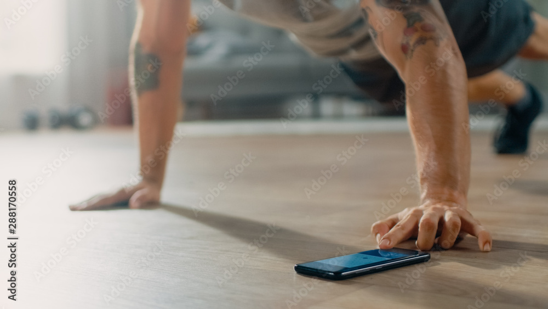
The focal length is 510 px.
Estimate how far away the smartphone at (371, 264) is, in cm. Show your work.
Edge pixels: (305, 275), (427, 252)
Actual size across the view ≈ 14.2 cm
Apparent size = √((427 − 305)² + (275 − 252)²) = 124 px
Distance = focal length × actual size / apparent size = 510 × 14.2 / 124 = 58.4 cm
